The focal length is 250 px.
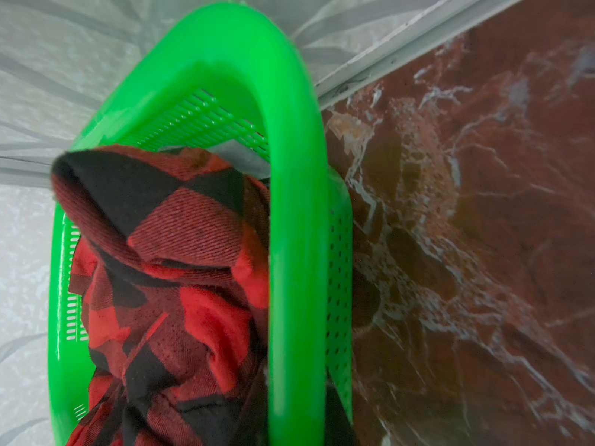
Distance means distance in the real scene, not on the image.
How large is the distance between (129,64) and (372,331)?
0.26 m

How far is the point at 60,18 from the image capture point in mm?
163

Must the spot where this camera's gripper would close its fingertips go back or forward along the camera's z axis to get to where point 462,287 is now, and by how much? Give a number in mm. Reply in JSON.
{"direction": "forward", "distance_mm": 19}

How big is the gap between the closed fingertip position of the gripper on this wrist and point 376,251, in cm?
7.7

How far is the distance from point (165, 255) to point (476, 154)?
131 millimetres

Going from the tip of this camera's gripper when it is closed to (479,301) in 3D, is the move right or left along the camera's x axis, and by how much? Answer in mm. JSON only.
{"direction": "right", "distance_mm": 81}

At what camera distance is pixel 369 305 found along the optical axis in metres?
0.14

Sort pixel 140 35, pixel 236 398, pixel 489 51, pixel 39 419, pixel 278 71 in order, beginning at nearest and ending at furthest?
pixel 278 71 < pixel 236 398 < pixel 489 51 < pixel 140 35 < pixel 39 419

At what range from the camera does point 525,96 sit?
0.333ft

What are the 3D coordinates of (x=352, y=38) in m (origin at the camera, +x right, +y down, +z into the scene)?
(0.036, -0.115, 0.170)

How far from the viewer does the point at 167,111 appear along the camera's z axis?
0.13 meters

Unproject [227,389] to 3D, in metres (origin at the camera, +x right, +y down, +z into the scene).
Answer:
(-0.022, 0.050, 0.079)

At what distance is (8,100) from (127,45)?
16.7 cm

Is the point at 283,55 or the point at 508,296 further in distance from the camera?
the point at 508,296

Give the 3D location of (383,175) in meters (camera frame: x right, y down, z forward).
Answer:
(0.047, -0.025, 0.140)

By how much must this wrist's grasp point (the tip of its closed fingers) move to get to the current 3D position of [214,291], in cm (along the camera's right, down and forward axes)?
(-3.0, -2.5, 0.7)

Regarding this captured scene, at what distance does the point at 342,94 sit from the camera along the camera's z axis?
163 millimetres

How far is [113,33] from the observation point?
0.573 feet

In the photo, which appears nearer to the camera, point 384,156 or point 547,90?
point 547,90

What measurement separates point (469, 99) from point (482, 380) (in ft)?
0.37

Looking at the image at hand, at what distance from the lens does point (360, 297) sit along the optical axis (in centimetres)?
14.8

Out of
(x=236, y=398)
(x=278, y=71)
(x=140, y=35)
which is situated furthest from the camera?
(x=140, y=35)

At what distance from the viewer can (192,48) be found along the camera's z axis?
0.291 feet

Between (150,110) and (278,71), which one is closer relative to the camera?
(278,71)

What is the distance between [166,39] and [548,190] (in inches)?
6.21

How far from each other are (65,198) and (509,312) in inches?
6.74

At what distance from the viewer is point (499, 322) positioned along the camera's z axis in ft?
0.34
